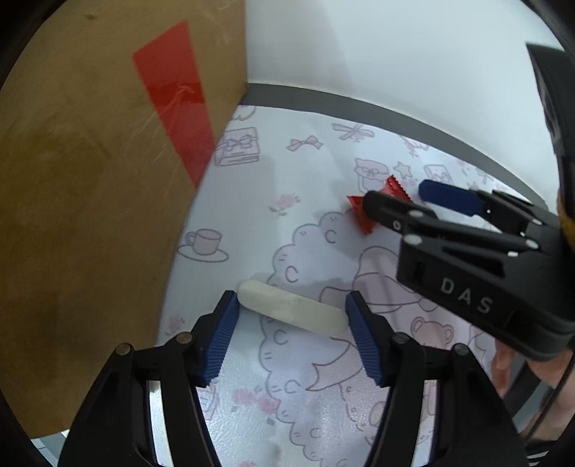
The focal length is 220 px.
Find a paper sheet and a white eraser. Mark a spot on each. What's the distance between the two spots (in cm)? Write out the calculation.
Paper sheet: at (292, 396), depth: about 10.8 cm
White eraser: at (286, 307), depth: about 11.4 cm
Offset across the image: about 5.8 cm
Depth offset = 11.4 - 10.8 = 0.6 cm
Distance = sqrt(offset across the image^2 + depth offset^2) = sqrt(5.8^2 + 0.6^2) = 5.8 cm
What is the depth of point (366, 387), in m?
0.111
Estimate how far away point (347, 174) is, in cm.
16.5
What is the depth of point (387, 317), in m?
0.129
